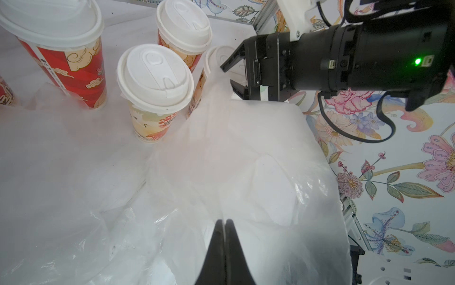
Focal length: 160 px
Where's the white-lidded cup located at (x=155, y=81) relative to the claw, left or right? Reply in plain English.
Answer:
Left, that's it.
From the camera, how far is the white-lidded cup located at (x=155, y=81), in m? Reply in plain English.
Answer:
The white-lidded cup located at (x=155, y=81) sits about 0.185 m away.
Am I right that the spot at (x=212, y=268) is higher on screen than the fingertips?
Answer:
No.
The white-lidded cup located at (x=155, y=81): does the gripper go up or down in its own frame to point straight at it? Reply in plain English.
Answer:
To aim directly at the white-lidded cup located at (x=155, y=81), the end effector must shift, in its own frame, up.
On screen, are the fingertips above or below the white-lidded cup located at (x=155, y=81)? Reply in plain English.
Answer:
In the picture, the fingertips are below the white-lidded cup located at (x=155, y=81).
